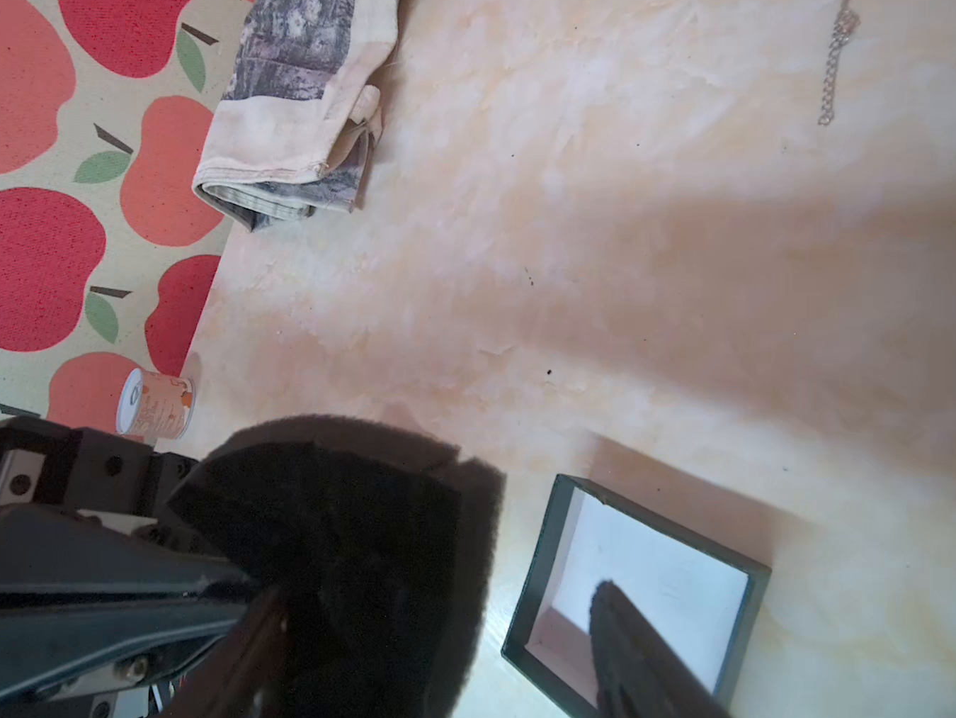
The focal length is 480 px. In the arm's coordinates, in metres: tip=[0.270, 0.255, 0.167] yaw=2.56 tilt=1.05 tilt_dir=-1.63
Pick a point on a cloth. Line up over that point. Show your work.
Cloth: pixel (297, 129)
Going straight down, the gripper lands at: (675, 584)
Offset right in the image ≈ -0.253 m
Offset up in the image ≈ 0.353 m
Image right, in the arm's axes = (cos(yaw), sin(yaw)) = (cos(2.56), sin(2.56)) = (-0.836, 0.549)
Image up, in the arm's axes = (-sin(yaw), cos(yaw)) = (-0.549, -0.836)
Move = offset right × image right + offset up × image up = -0.253 × (-0.836, 0.549) + 0.353 × (-0.549, -0.836) = (0.018, -0.434) m
Goal = tip + move = (0.270, 0.255) + (0.018, -0.434) = (0.288, -0.179) m
Length of the move = √(0.018² + (-0.434)²) = 0.434 m
Lined up before the move (within 0.02 m)? 0.434 ≥ 0.02, so no
